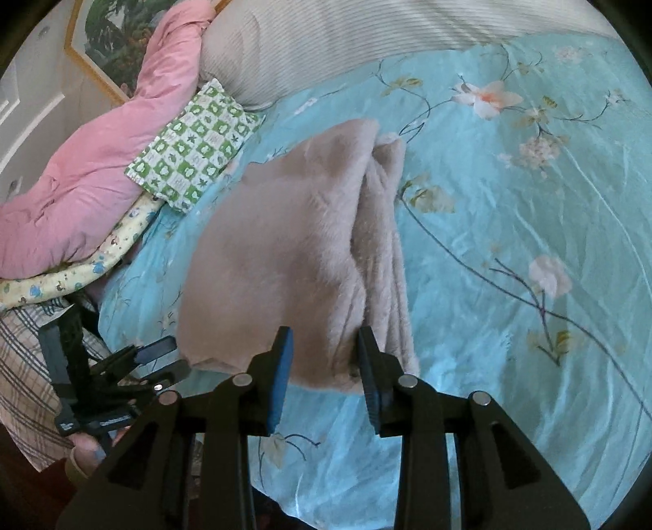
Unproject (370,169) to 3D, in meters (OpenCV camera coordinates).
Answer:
(0.033, -0.076, 0.169)

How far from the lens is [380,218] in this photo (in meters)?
0.15

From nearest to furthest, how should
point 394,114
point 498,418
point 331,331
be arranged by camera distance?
point 498,418, point 331,331, point 394,114

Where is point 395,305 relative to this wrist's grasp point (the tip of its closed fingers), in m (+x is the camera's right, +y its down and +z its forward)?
(0.037, -0.020, 0.004)

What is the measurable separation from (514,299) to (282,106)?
0.58 meters

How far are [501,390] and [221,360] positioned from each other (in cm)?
17.2

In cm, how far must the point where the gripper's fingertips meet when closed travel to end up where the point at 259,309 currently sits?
4.6

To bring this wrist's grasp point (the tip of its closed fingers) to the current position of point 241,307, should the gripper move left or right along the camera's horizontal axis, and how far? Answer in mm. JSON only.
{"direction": "left", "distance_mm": 53}

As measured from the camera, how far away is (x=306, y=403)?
16.1cm

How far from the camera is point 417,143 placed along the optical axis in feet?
0.77

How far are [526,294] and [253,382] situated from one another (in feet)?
0.50

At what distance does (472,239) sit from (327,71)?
515 millimetres

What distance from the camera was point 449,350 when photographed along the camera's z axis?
0.432 ft

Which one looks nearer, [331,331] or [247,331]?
[331,331]

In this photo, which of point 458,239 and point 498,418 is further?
point 458,239

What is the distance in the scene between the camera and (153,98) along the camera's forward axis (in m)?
0.37

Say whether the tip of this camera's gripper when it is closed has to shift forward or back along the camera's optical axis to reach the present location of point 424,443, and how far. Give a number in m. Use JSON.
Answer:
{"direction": "back", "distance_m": 0.078}

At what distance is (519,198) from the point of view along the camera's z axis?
0.14 metres

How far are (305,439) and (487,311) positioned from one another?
145mm

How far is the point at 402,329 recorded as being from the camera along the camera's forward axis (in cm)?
12.9

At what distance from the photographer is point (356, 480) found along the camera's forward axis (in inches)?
4.63

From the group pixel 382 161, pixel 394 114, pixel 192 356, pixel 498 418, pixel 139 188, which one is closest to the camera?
pixel 498 418

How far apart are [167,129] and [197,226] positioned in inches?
10.61

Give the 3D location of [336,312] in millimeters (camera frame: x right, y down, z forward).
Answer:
(6, 17, 118)

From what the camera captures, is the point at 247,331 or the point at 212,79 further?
the point at 212,79

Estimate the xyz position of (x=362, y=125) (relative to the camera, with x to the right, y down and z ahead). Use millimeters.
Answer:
(31, -122, 179)

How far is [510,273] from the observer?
0.13 m
